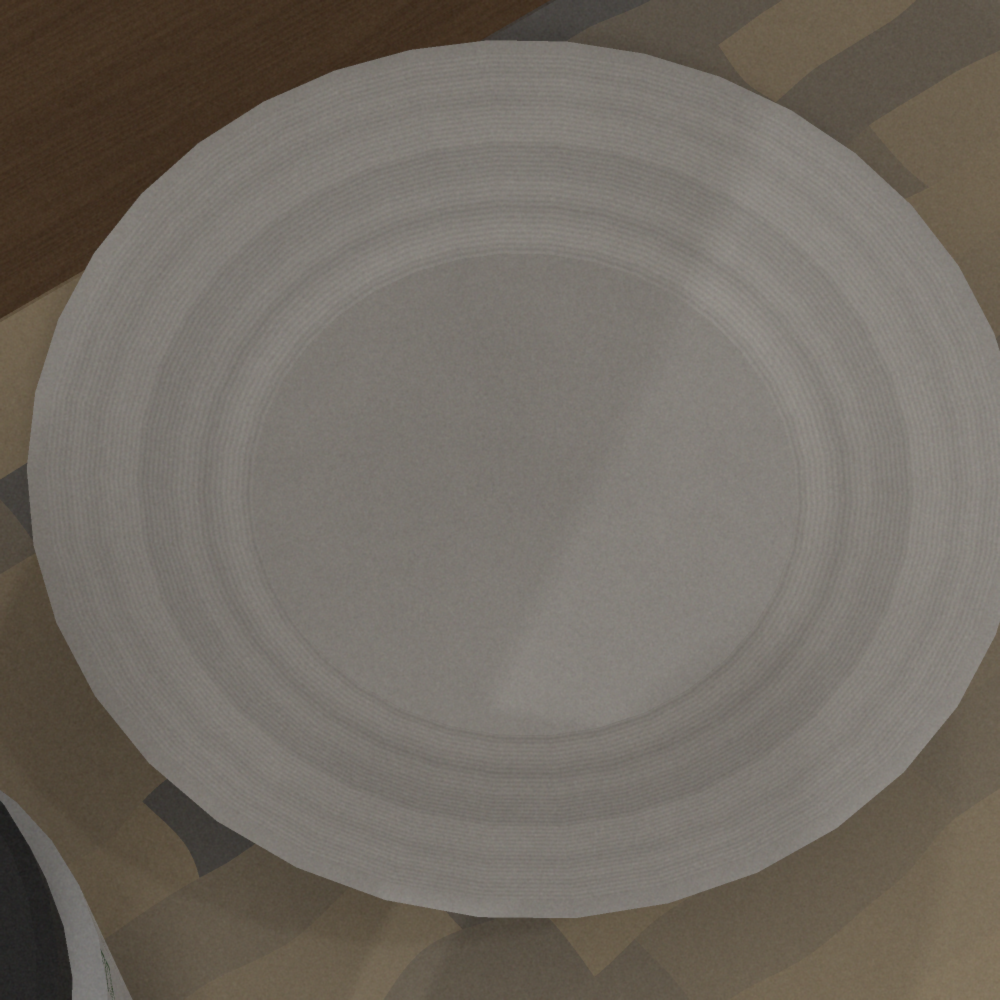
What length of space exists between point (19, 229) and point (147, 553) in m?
1.21

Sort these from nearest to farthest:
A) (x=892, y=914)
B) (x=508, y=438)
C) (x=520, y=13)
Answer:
(x=892, y=914) < (x=508, y=438) < (x=520, y=13)

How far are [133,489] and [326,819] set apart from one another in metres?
0.08

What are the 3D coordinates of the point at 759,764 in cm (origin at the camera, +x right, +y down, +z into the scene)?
(4.6, 4.6, 40.5)

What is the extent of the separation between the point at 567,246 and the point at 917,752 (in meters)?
0.13

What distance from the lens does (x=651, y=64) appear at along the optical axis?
0.47 metres

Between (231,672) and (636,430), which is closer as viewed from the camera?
(231,672)

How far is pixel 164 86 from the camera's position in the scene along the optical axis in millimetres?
1644

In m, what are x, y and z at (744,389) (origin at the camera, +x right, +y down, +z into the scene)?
(0.048, -0.022, 0.452)

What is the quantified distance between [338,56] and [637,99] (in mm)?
1226

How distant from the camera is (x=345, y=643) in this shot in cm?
42.5

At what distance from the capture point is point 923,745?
1.309ft

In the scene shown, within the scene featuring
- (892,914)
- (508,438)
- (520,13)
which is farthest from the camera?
(520,13)

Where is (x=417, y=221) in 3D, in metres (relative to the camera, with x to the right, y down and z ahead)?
(-0.017, -0.056, 0.464)

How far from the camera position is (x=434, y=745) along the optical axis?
0.41 m

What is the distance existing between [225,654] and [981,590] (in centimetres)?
13.6

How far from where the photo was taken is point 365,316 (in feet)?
1.50

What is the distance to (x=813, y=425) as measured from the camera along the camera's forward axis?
0.45 meters

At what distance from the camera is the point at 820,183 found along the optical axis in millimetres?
456

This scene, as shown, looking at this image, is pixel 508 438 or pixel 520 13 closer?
pixel 508 438

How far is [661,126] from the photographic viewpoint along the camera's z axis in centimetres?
46.4

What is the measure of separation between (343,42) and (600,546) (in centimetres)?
128.2
